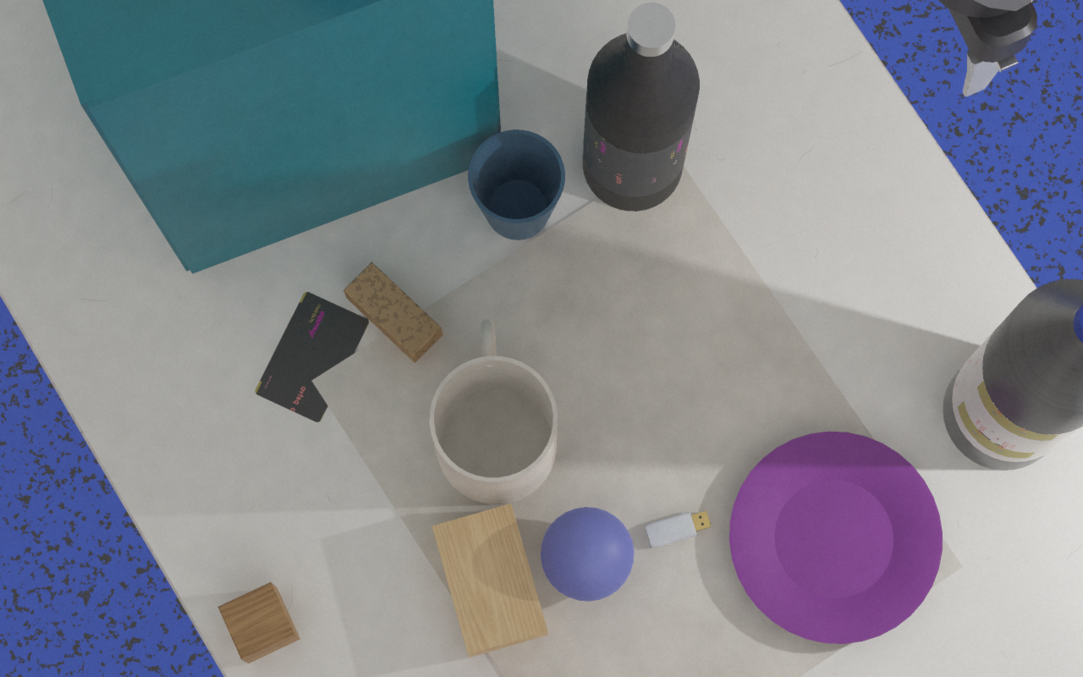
Calculate the distance from the mug at (494, 426) to the plate at (836, 537). I need it in m. No need to be exact. Answer in a sentence.
=> distance from the mug at (494, 426) to the plate at (836, 537) is roughly 0.3 meters
More than 0.3 meters wide: is that true of the plate? Write 1 for yes and 0 for no.
=> 0
Please tell me the depth of the mug at (494, 426) as seen from the camera. I need it in m. No need to be exact. Answer in a sentence.
=> By my estimate, the mug at (494, 426) is 1.7 meters from the camera.
